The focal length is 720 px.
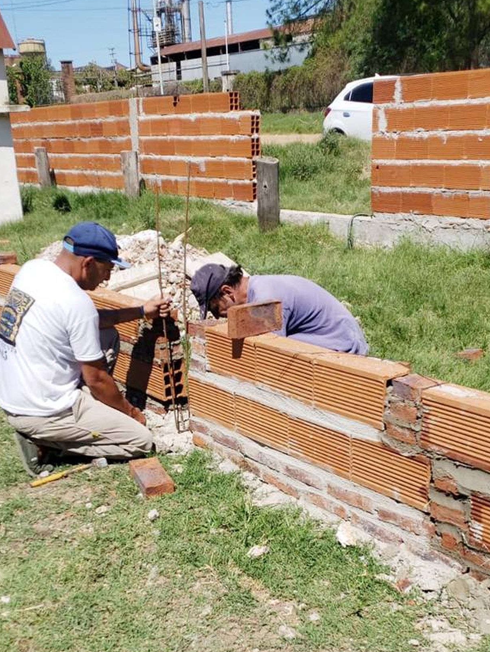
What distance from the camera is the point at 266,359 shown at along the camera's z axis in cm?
381

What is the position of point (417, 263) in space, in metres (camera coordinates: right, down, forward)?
(1.66, -0.60, 7.01)

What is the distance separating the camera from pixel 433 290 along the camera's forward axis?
6.15 meters

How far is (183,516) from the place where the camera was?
3.66 meters

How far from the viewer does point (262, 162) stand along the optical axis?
30.2 ft

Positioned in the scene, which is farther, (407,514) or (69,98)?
(69,98)

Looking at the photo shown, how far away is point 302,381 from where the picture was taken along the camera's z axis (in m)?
3.60

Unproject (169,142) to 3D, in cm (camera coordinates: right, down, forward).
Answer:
(-116, -282, 1115)

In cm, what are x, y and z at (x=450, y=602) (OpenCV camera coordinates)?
(84, 113, 294)

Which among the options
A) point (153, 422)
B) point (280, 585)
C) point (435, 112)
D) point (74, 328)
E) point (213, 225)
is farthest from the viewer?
point (213, 225)

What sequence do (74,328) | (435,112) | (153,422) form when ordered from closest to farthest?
(74,328), (153,422), (435,112)

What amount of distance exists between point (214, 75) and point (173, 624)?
47662 mm

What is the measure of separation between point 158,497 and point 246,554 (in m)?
0.73

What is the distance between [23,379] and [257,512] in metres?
1.59

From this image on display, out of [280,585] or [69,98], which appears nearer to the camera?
[280,585]

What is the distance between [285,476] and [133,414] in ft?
4.24

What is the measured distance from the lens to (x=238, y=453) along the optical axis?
13.7ft

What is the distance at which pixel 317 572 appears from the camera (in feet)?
10.4

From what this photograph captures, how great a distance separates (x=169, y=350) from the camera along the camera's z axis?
476 centimetres

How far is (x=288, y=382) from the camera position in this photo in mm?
3691

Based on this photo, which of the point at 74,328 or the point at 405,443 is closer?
the point at 405,443

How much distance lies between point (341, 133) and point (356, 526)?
40.7ft

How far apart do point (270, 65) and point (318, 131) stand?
22.7 metres
